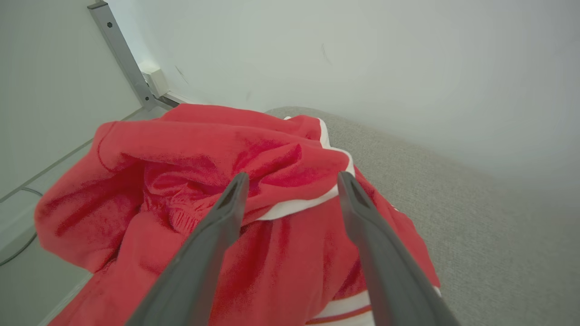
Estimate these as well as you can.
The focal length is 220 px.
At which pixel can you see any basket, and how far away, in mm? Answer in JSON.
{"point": null, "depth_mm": null}
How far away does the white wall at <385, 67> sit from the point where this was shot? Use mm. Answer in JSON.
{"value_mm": 389}
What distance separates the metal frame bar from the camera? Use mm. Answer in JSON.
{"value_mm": 623}
